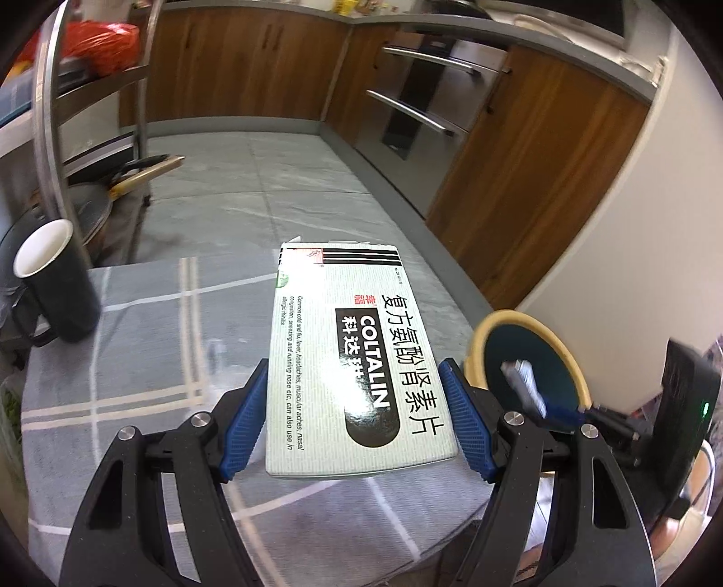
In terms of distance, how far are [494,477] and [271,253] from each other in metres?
0.363

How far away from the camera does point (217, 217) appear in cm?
73.3

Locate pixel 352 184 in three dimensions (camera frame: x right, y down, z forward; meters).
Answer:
(-0.025, -0.470, 1.110)

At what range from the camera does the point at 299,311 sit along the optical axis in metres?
0.124

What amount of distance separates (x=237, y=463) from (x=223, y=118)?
1619 mm

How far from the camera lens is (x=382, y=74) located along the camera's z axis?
87.2 centimetres

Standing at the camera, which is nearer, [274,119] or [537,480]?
[537,480]

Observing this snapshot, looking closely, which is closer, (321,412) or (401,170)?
(321,412)

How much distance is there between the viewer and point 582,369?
1.186ft

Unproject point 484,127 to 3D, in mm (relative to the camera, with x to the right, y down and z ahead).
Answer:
(327, -438, 569)

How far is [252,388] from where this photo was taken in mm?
92

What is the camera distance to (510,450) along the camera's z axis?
63 mm

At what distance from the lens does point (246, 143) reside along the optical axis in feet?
3.794

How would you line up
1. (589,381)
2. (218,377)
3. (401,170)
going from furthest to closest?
(401,170) → (589,381) → (218,377)

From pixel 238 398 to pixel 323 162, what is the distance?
1306mm

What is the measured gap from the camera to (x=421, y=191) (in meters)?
0.830

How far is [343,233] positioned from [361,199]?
0.269m

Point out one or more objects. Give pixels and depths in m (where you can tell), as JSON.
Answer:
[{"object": "pale green Coltalin medicine box", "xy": [348, 357], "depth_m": 0.110}, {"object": "metal shelf rack", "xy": [50, 113]}, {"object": "grey checked table", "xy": [136, 370], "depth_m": 0.204}, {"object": "sachet", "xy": [524, 384], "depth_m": 0.168}, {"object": "bin", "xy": [532, 357], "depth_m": 0.409}, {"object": "black mug", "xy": [54, 280]}]
